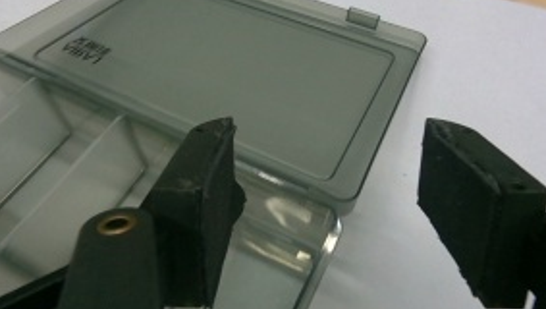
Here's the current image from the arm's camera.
From where the picture was taken, point column 325, row 28 is about 25.8 cm away.
The lid near column 220, row 76 lies at roughly 23.9 cm from the camera.
The depth of point column 232, row 277 is 17.8 cm.
Measured in 3D, the distance from point column 217, row 259 to the lid near column 220, row 76 is 17.1 cm.
The camera sees point column 159, row 109 at a depth of 22.3 cm.
